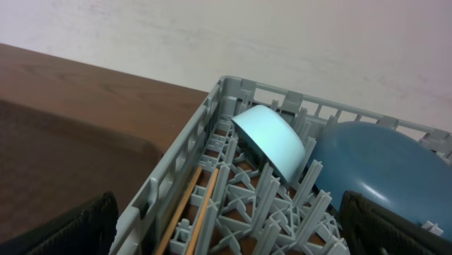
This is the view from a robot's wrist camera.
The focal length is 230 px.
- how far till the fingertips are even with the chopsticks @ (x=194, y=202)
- roughly 154 mm
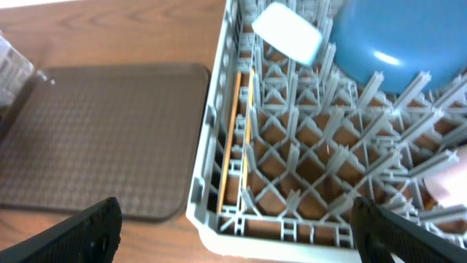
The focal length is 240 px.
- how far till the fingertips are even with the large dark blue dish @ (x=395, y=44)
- roughly 265 mm
